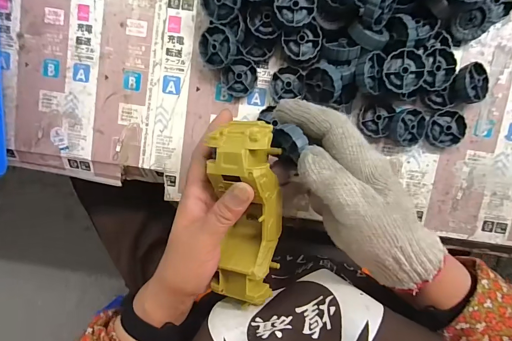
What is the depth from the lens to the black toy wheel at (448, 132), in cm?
33.6
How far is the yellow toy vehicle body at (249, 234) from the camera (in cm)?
28.3
